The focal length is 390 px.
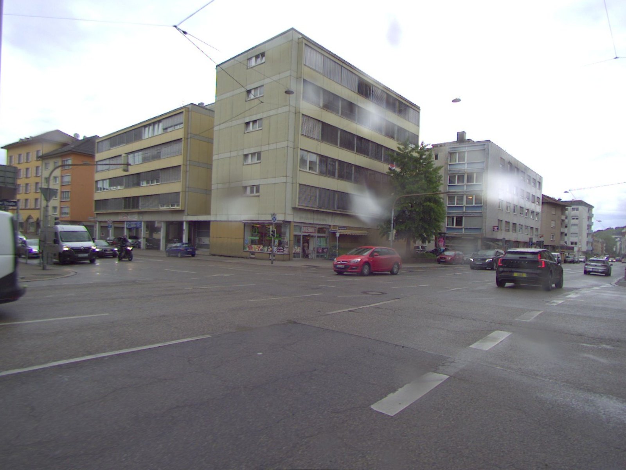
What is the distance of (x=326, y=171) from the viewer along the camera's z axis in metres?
38.4

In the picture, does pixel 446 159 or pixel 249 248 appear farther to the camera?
pixel 446 159

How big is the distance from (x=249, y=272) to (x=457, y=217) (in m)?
46.5

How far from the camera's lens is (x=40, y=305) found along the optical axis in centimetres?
668

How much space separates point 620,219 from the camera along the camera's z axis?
73.4 feet

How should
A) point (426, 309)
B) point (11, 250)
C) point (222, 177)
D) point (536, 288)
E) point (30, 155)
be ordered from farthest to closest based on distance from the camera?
1. point (30, 155)
2. point (222, 177)
3. point (536, 288)
4. point (426, 309)
5. point (11, 250)

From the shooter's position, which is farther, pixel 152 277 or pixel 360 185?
pixel 360 185

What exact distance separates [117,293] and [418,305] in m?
7.09

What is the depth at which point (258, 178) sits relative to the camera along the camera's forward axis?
3561 centimetres

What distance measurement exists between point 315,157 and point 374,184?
10.5 m

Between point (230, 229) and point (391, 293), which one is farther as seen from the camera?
point (230, 229)

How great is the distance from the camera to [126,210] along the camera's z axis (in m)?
54.0

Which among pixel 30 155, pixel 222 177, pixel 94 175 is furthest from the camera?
pixel 30 155

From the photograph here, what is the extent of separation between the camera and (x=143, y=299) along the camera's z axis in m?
8.64

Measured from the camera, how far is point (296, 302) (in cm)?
882

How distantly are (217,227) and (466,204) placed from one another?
33.0m

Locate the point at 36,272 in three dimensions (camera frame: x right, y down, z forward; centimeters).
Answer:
(-471, 61, 653)

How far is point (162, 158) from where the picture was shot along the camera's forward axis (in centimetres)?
4666

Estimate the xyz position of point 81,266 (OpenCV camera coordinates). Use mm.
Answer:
(-12068, 1585, 19932)

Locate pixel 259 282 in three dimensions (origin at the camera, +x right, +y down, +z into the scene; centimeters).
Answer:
(-179, 151, 1278)

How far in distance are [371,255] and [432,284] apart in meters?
5.86

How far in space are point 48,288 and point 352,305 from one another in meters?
5.87

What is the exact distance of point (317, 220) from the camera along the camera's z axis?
37.0m
